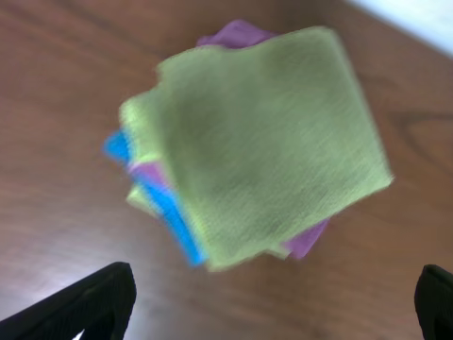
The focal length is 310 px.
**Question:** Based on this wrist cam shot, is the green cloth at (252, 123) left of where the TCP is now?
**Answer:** yes

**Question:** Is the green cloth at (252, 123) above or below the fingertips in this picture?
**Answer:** above

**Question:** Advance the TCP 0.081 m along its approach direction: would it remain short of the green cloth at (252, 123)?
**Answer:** yes

